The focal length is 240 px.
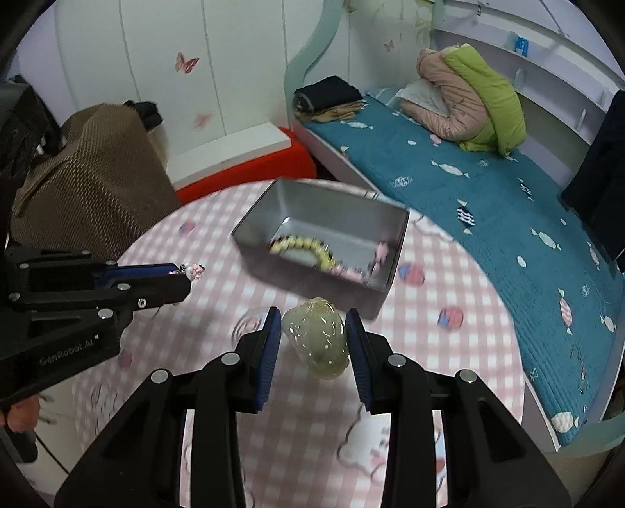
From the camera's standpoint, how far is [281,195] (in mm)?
266

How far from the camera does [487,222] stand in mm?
649

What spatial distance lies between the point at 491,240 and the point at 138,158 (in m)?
1.191

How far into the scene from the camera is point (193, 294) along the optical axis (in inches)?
9.71

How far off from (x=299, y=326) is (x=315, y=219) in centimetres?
18.0

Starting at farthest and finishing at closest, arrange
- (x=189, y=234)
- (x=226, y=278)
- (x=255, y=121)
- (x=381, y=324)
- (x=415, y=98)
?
1. (x=255, y=121)
2. (x=415, y=98)
3. (x=189, y=234)
4. (x=226, y=278)
5. (x=381, y=324)

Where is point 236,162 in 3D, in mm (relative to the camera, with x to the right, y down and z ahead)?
(-349, -426, 1026)

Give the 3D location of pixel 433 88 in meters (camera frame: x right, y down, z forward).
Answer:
(0.636, -0.873, 0.929)

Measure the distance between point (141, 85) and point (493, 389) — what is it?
4.885 feet

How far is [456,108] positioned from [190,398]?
1.287 meters

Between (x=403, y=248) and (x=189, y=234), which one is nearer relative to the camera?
(x=403, y=248)

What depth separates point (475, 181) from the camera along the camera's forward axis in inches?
30.83

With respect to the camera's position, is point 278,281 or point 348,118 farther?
point 348,118

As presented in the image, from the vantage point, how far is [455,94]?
80.3cm

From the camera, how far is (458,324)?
207mm

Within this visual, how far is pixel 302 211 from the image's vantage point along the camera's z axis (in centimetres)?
27.9

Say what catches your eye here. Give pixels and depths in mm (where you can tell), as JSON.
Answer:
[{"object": "brown-covered chair", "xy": [90, 179]}, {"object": "grey metal tin", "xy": [250, 250], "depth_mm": 205}, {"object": "pale green jade pendant", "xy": [319, 341], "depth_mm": 111}, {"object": "teal cover", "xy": [488, 203], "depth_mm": 705}, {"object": "round pink checked table", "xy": [460, 281], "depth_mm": 236}, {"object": "red stool", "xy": [300, 160], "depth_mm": 1124}]

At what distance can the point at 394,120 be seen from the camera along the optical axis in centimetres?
109.9
